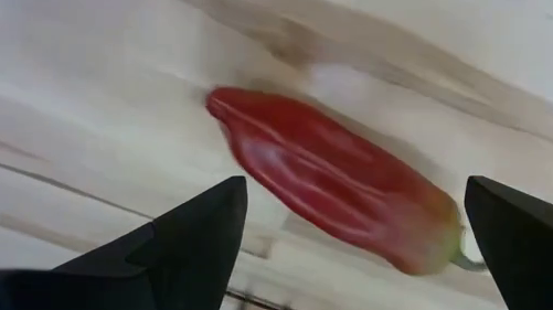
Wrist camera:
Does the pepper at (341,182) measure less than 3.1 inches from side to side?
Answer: yep
